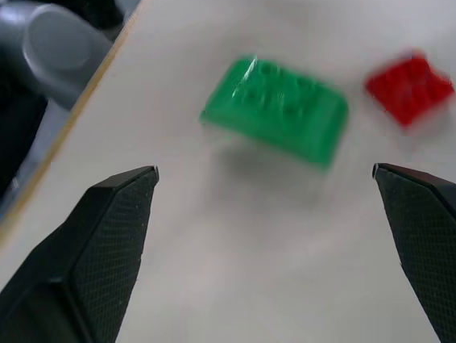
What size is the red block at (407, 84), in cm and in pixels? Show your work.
Physical size ≈ 3.1 cm
Opposite edges: (393, 63), (426, 112)
Apparent size = √((426 − 393)² + (112 − 63)²) = 59 px
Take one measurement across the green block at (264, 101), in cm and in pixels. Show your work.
Physical size ≈ 6.4 cm
Opposite edges: (219, 84), (341, 131)
Apparent size = √((341 − 219)² + (131 − 84)²) = 131 px
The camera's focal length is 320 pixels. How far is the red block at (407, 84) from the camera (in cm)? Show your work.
Distance from the camera = focal length × physical size / apparent size = 320 × 3.1 / 59 = 16.8 cm
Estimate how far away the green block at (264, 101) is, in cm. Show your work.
Distance from the camera = focal length × physical size / apparent size = 320 × 6.4 / 131 = 15.6 cm
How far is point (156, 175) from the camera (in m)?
0.104
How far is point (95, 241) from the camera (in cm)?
6.2
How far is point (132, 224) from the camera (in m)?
0.082
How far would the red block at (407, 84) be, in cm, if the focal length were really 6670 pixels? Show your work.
Distance from the camera = focal length × physical size / apparent size = 6670 × 3.1 / 59 = 350.5 cm
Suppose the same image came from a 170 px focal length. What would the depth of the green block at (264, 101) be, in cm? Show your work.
Distance from the camera = focal length × physical size / apparent size = 170 × 6.4 / 131 = 8.3 cm
